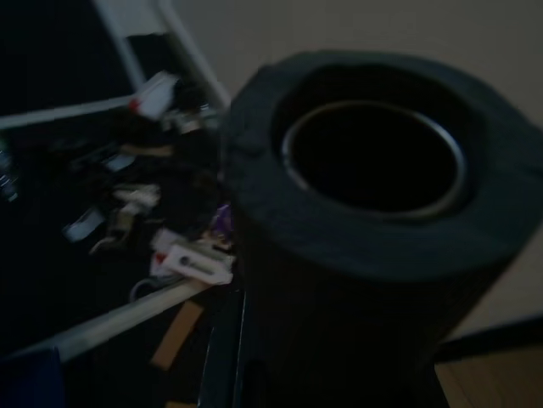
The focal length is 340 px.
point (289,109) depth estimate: 4.4 cm
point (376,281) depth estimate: 3.4 cm
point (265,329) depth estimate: 5.2 cm
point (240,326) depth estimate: 7.2 cm
